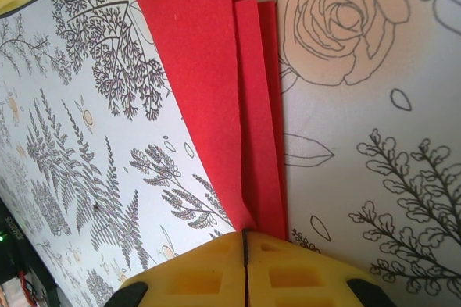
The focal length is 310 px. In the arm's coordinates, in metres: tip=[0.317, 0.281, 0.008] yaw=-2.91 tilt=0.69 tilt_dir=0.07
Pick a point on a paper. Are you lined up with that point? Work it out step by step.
Paper: at (201, 36)
Going straight down, the gripper lands at: (249, 243)
Gap right in the image ≈ -0.013 m
Gap up in the image ≈ 0.061 m
Image right, in the arm's axes = (cos(yaw), sin(yaw)) = (cos(-2.91), sin(-2.91)) = (-0.973, -0.230)
Image up, in the arm's axes = (-sin(yaw), cos(yaw)) = (0.230, -0.973)
Move = gap right · image right + gap up · image up = -0.013 · (-0.973, -0.230) + 0.061 · (0.230, -0.973) = (0.027, -0.056) m
New position = tip + move = (0.317, 0.281) + (0.027, -0.056) = (0.344, 0.225) m
Distance to move = √(0.027² + (-0.056)²) = 0.062 m
Lined up (within 0.02 m)? 0.062 ≥ 0.02, so no
